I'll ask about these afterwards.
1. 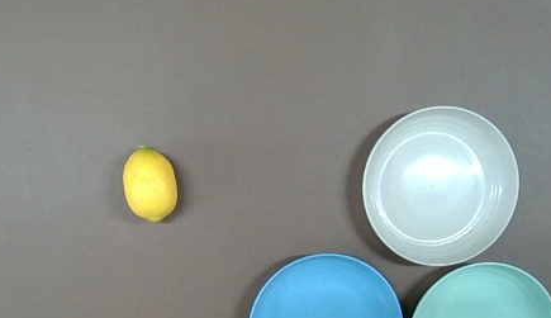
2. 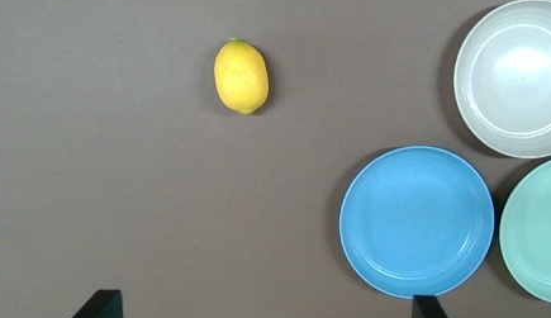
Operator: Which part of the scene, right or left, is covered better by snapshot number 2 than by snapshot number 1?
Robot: left
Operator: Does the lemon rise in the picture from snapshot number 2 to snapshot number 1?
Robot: no
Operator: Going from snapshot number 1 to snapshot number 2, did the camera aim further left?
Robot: yes
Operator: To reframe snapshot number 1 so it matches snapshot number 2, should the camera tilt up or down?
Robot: down
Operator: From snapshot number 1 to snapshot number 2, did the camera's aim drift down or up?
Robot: down
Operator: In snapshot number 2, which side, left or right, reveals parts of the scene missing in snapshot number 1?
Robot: left
